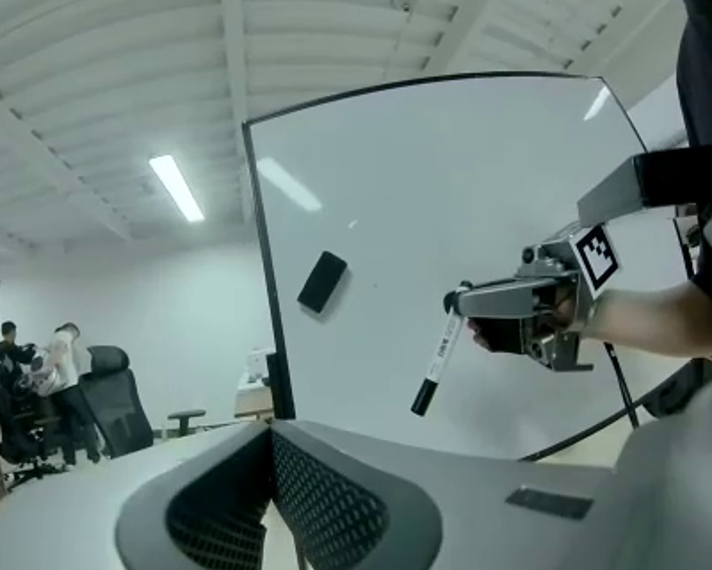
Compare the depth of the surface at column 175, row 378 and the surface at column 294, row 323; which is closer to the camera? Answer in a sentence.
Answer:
The surface at column 294, row 323 is closest.
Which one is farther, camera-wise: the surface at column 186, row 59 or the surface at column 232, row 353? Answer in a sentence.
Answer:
The surface at column 232, row 353 sits farther back.
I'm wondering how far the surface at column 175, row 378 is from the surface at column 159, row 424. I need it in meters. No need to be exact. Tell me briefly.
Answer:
Roughly 0.7 meters in a straight line.
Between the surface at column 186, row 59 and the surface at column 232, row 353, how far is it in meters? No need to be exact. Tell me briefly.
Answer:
Looks like 3.1 meters.
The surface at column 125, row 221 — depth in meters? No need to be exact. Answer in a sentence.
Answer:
The depth is 2.7 meters.
